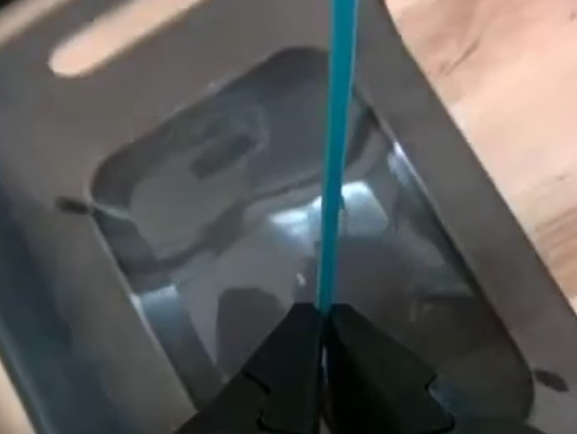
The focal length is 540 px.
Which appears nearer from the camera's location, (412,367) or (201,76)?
(412,367)

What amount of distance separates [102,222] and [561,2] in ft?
0.669

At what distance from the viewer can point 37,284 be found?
222mm

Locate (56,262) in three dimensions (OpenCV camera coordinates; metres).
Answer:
(-0.098, 0.019, 0.224)

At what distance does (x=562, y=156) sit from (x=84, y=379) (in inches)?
8.22

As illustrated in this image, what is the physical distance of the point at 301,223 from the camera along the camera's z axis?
8.50 inches

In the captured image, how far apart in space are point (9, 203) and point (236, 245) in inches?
3.95

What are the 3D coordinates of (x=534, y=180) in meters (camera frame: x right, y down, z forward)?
(0.095, -0.014, 0.211)

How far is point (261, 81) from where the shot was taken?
0.224 meters

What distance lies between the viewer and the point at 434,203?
0.214 metres

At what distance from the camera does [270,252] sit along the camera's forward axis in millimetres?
216

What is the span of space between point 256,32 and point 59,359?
0.157 metres

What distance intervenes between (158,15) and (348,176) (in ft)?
0.350

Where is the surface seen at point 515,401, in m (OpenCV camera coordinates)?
(0.085, 0.069, 0.203)

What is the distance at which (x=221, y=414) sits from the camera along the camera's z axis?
62 millimetres

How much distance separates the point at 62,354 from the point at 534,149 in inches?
8.06

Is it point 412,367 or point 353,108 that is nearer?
point 412,367

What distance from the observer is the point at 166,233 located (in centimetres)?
22.1

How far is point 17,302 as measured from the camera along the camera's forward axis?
21.7 cm

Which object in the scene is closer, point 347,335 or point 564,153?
point 347,335

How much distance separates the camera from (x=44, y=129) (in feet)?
0.756
